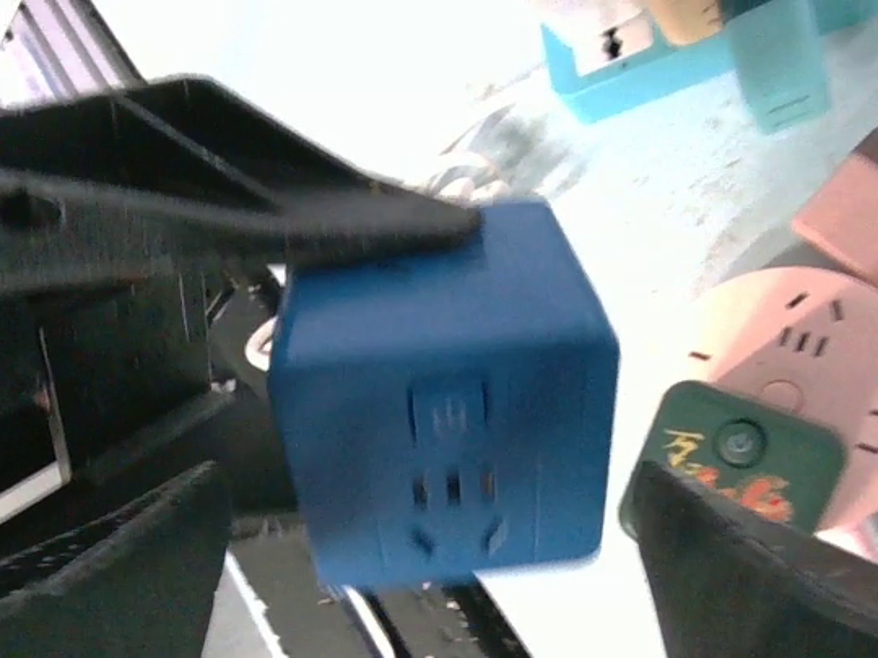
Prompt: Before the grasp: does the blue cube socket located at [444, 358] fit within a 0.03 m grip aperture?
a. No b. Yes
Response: a.

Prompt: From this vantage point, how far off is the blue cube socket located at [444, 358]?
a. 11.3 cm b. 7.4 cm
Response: a.

